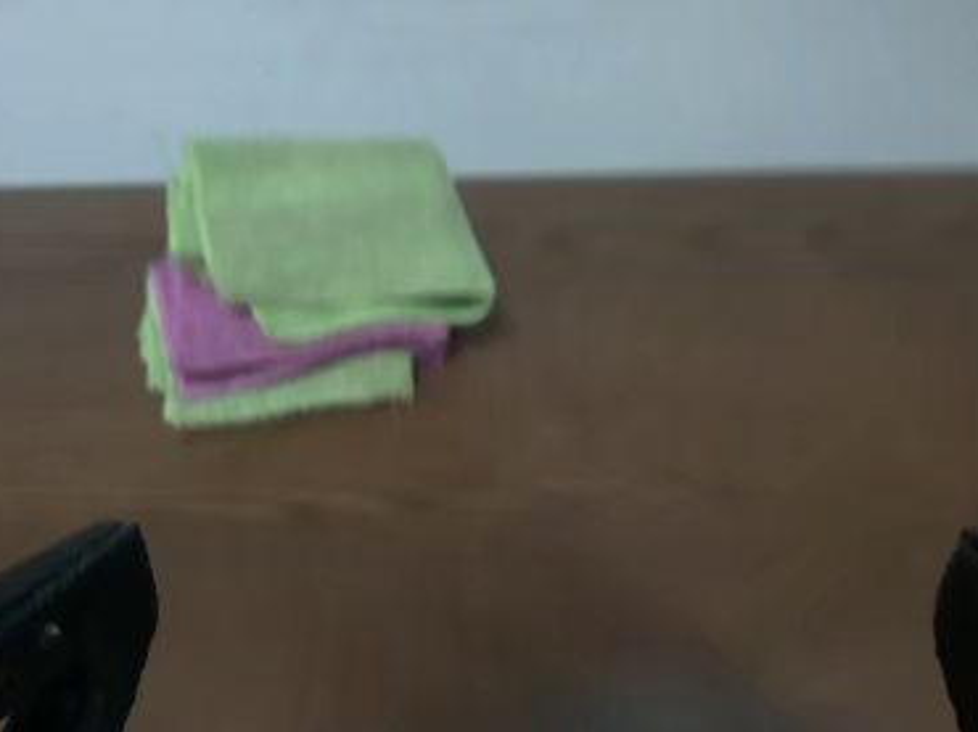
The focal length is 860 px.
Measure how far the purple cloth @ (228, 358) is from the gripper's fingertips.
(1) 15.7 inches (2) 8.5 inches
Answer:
1
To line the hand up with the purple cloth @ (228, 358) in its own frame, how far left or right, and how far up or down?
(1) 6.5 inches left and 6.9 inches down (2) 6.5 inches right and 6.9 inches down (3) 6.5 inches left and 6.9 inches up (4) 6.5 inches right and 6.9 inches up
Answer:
1
